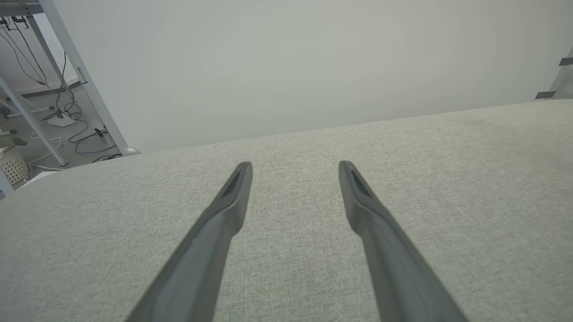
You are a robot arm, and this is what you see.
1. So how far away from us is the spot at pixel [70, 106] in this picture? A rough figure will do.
Approximately 171 centimeters
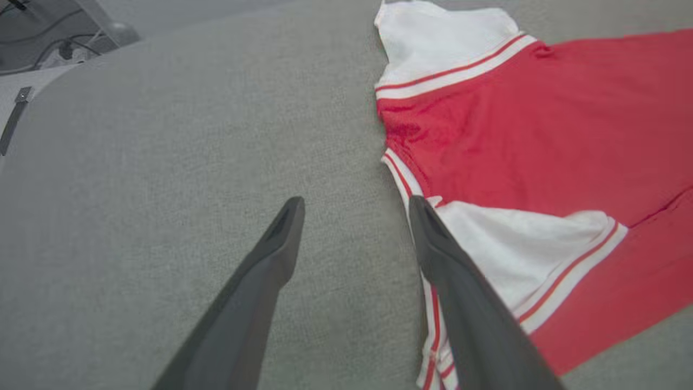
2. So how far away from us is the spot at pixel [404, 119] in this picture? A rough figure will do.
Approximately 21 centimeters
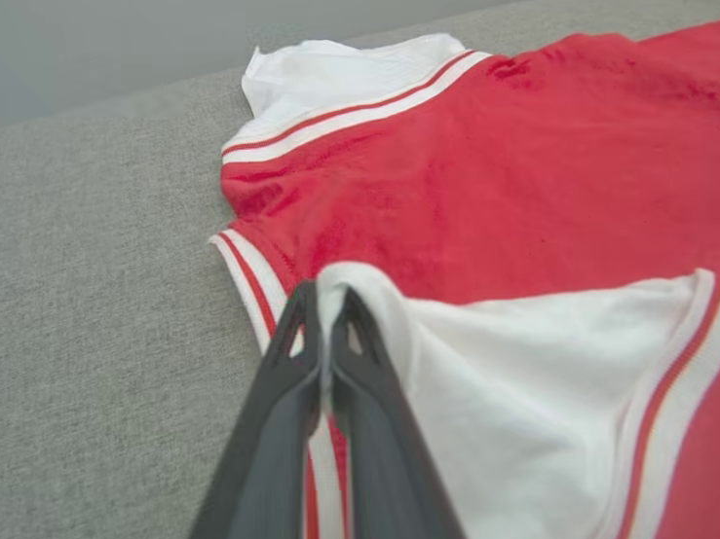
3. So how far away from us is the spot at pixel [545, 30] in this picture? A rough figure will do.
Approximately 32 centimeters
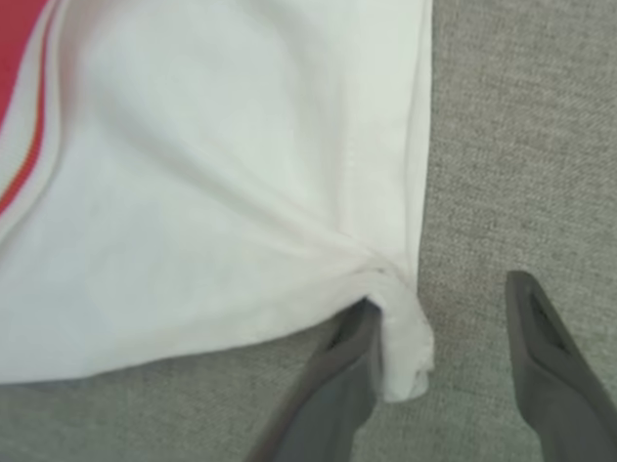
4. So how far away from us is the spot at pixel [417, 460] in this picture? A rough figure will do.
Approximately 11 centimeters
